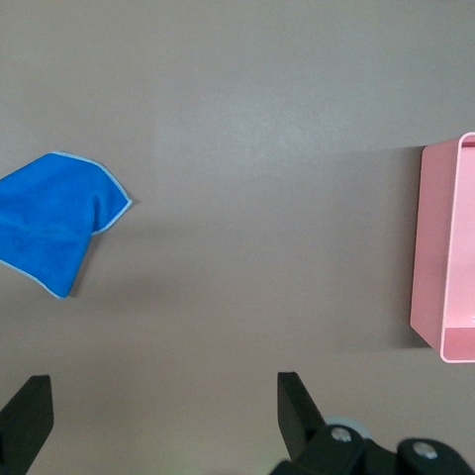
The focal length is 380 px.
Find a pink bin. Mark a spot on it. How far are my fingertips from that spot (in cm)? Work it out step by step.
Where the fingertips would meet: at (167, 378), depth ≈ 16.4 cm
Pink bin: at (459, 286), depth ≈ 62.4 cm
Ahead = object depth − fingertip depth = 62.4 − 16.4 = 46.0 cm
Right of the fingertips ≈ 45.1 cm
Down from the fingertips ≈ 1.8 cm
Straight-line distance = √(ahead² + right² + down²) = √(46.0² + 45.1² + 1.8²) = 64.4 cm
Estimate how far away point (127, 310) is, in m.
0.654
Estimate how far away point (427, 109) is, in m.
0.579
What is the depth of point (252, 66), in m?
0.578
